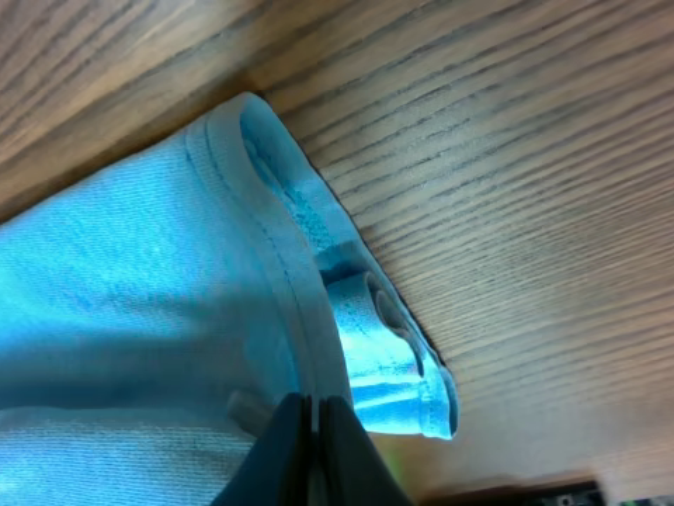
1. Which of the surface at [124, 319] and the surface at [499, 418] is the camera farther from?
The surface at [499, 418]
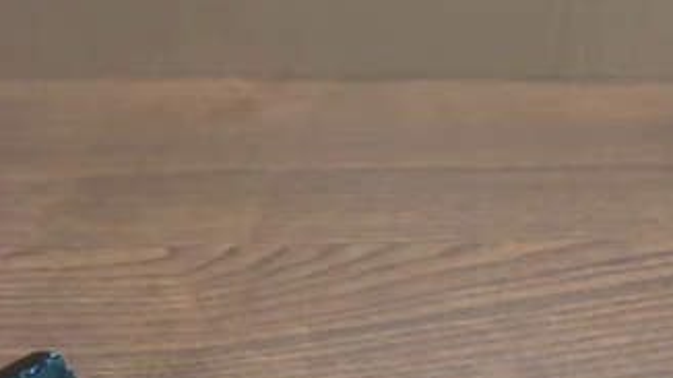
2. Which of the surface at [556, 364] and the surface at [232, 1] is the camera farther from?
The surface at [232, 1]
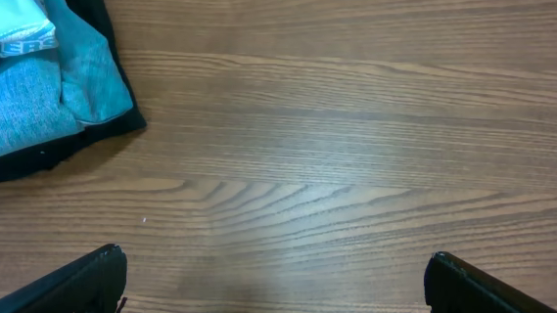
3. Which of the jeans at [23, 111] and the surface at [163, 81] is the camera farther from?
The surface at [163, 81]
